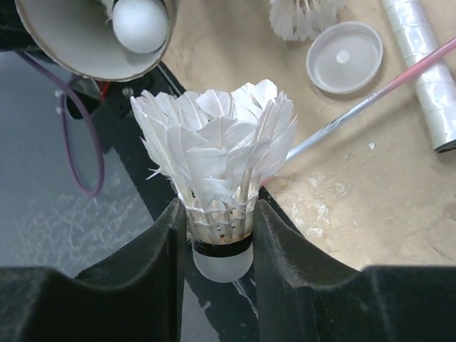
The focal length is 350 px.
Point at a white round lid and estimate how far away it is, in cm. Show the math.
Position in the image: (347, 49)
Edge pixels: (306, 57), (382, 57)
Apparent span = 382 - 306 = 76 px
True span ~ 6.6 cm
Depth = focal length * true span / apparent span = 350 * 6.6 / 76 = 30.4 cm
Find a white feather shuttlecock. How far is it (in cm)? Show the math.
Position in the image: (306, 1)
Edge pixels: (271, 6), (343, 6)
Apparent span = 343 - 271 = 72 px
True span ~ 6.5 cm
Depth = focal length * true span / apparent span = 350 * 6.5 / 72 = 31.6 cm
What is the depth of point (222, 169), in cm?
11.5
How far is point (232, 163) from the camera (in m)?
0.115
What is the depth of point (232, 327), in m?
0.329
